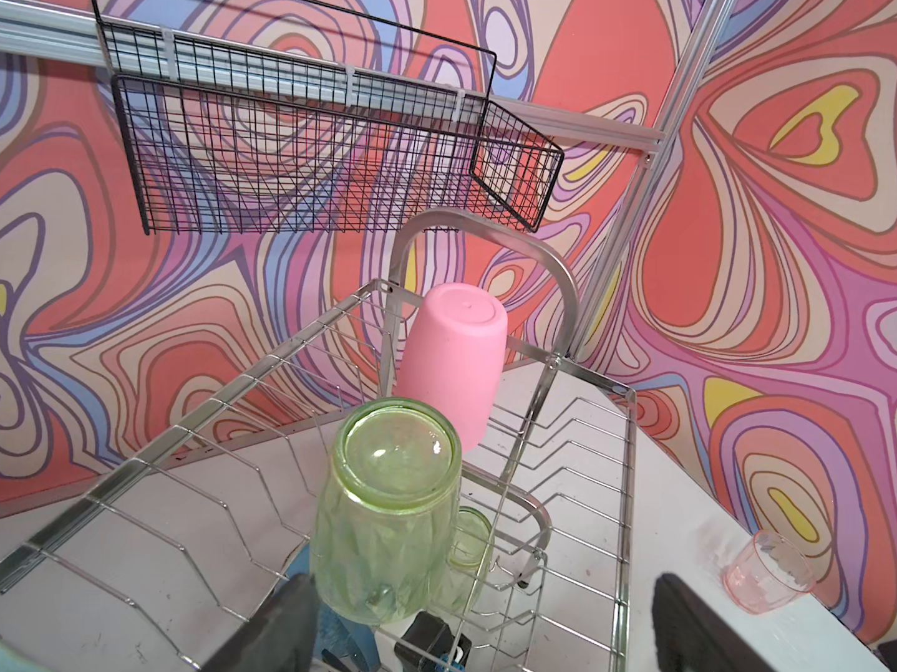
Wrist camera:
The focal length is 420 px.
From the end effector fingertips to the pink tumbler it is 19 cm.
